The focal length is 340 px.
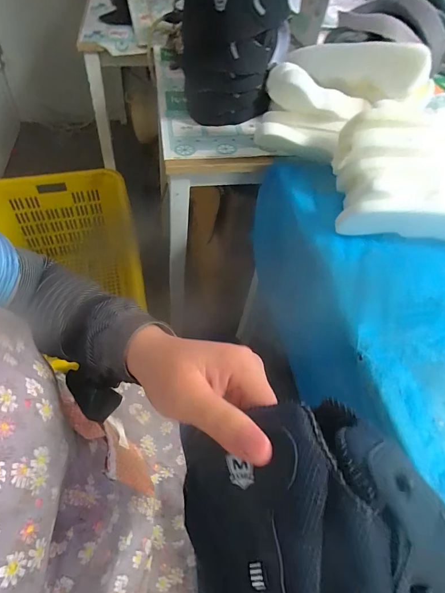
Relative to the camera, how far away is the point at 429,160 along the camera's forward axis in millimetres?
515

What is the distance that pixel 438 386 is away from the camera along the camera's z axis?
0.424 m

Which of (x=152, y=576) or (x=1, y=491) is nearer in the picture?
(x=1, y=491)

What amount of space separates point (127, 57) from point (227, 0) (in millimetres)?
567

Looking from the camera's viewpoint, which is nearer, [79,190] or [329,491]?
[329,491]

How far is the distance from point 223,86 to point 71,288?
19.67 inches

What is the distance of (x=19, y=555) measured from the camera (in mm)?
215

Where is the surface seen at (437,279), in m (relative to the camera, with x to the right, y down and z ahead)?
(0.295, -0.027, 0.520)

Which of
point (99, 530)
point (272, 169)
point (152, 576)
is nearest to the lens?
point (99, 530)

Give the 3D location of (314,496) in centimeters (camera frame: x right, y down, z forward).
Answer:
(4.1, 9.4, 17.1)

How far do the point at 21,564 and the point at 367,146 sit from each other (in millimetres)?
618

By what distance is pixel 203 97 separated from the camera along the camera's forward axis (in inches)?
25.45

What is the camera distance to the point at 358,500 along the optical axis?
0.532ft

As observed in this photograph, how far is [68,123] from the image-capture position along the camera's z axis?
5.913 feet

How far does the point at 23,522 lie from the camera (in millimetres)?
221

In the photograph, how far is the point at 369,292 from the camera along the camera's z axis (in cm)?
49.9

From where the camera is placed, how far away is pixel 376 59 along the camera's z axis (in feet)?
1.997

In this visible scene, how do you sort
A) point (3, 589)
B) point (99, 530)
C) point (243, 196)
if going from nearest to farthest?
point (3, 589)
point (99, 530)
point (243, 196)

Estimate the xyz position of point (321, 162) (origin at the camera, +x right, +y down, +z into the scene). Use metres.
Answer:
(0.172, -0.251, 0.642)

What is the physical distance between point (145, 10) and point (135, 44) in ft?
0.746

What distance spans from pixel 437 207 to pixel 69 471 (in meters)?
0.547

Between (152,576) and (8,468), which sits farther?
(152,576)

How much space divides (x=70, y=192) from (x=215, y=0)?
0.883 m
